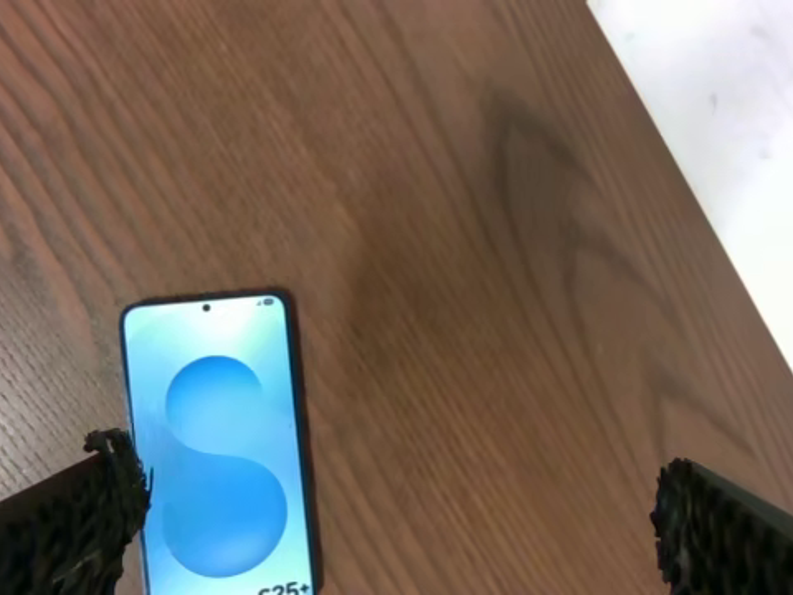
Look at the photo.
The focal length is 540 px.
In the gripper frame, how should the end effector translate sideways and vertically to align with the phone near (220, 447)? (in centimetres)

8 to the left and 10 down

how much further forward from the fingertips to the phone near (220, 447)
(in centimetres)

12

